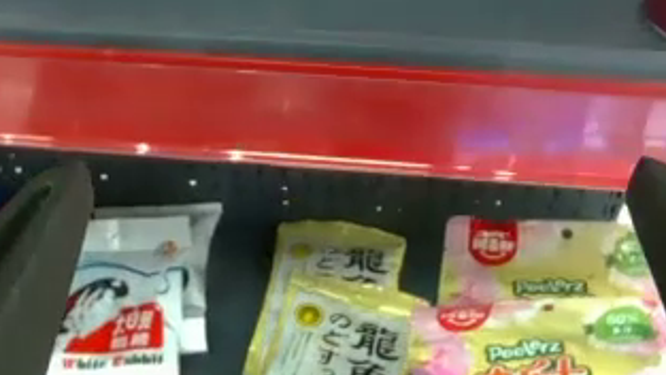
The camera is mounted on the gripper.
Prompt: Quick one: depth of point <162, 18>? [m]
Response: 0.260

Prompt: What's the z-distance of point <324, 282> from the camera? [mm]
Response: 697

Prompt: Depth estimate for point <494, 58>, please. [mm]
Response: 245

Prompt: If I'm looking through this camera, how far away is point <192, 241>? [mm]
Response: 685

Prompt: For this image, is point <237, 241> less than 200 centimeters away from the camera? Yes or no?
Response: Yes.

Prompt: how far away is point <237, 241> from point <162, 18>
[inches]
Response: 20.3

